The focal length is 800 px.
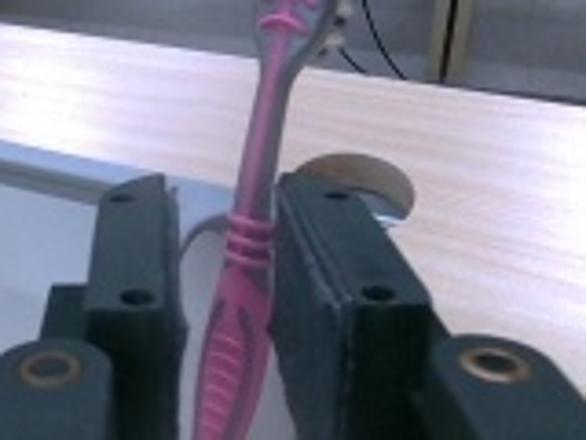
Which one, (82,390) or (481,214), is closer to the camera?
(82,390)

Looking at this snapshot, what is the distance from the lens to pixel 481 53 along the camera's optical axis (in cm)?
170.9

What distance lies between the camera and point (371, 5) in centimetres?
160.9

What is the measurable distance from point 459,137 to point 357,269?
0.28m

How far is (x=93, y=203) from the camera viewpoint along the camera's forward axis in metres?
0.16

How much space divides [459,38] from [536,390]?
159.6 centimetres

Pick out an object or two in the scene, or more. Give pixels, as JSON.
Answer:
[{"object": "toothbrush", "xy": [269, 148]}]

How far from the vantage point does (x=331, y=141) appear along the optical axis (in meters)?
0.35

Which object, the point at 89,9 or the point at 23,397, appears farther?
the point at 89,9

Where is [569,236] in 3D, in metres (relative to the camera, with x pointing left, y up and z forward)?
(-0.099, -0.006, 0.313)

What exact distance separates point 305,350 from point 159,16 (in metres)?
1.82

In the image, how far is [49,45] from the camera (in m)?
0.41

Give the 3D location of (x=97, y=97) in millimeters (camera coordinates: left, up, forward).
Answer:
(97, 60, 380)

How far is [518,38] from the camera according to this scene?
68.67 inches

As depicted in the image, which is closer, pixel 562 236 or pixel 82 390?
pixel 82 390

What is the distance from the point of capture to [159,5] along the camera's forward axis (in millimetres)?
1850

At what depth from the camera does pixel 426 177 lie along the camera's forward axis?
1.105 feet

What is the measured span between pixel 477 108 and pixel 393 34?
51.85 inches
